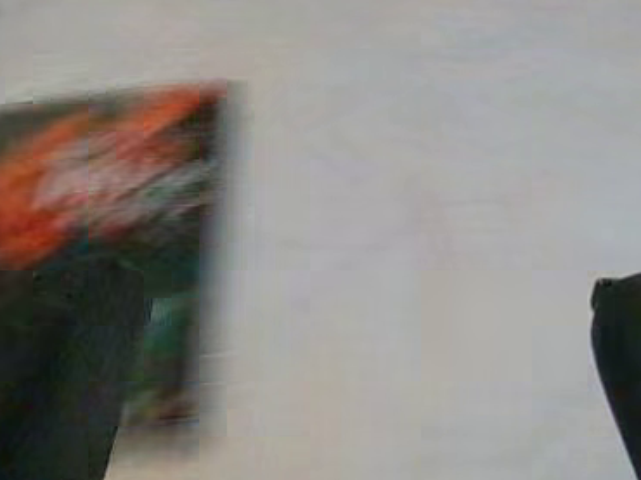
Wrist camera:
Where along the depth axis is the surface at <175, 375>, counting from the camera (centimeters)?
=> approximately 28.3 centimeters
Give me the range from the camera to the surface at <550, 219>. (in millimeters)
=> approximately 338 millimeters
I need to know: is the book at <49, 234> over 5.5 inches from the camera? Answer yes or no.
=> yes
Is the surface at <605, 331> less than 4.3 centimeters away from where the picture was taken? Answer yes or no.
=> no
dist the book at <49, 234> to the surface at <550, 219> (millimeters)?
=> approximately 240 millimeters
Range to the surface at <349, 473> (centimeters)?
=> approximately 25.8 centimeters
